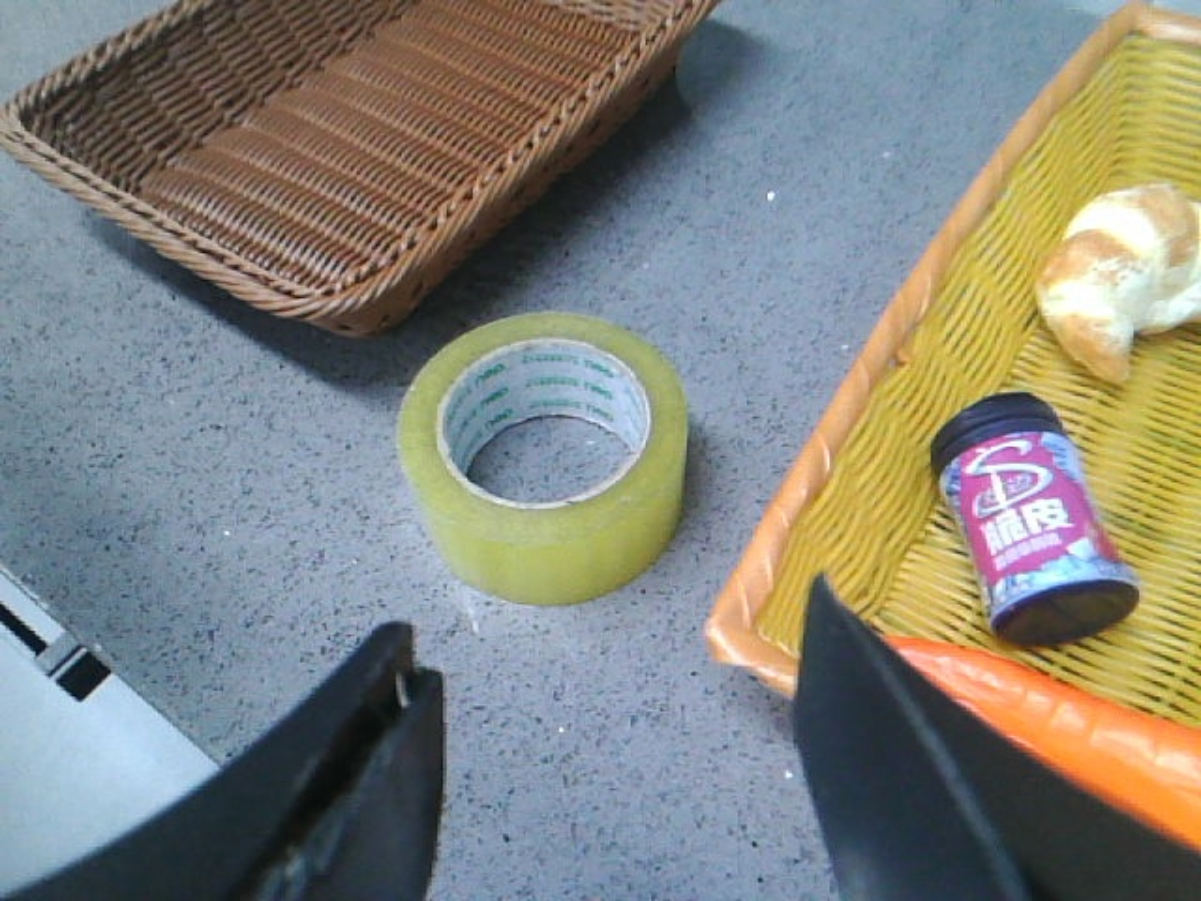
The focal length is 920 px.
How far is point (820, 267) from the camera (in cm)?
46.3
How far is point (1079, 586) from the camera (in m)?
0.293
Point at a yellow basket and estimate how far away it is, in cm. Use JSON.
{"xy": [856, 515], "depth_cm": 32.8}
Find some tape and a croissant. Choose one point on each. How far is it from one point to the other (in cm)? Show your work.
Tape: pixel (515, 370), depth ≈ 38.4 cm
Croissant: pixel (1119, 276), depth ≈ 37.9 cm
Offset in the image plane ≈ 24.9 cm
Depth offset = 38.4 - 37.9 = 0.5 cm
Total distance = √(offset in the image plane² + depth offset²) = √(24.9² + 0.5²) = 24.9 cm
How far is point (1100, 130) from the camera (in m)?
0.440
